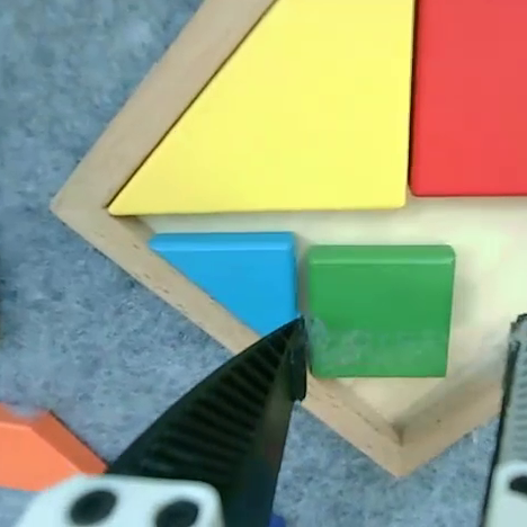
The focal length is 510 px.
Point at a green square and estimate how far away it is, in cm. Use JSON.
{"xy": [382, 307], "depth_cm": 12.4}
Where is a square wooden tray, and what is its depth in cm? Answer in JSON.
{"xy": [113, 228], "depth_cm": 12.1}
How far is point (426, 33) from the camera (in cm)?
9.9
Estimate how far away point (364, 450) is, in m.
0.147
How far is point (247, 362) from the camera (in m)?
0.108
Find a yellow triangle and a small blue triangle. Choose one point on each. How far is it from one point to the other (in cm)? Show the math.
Yellow triangle: pixel (293, 112), depth ≈ 10.7 cm
Small blue triangle: pixel (241, 274), depth ≈ 12.3 cm
Difference across the image ≈ 3.7 cm
Depth difference = 12.3 - 10.7 = 1.6 cm
Straight-line distance = sqrt(difference across the image^2 + depth difference^2) = sqrt(3.7^2 + 1.6^2) = 4.0 cm
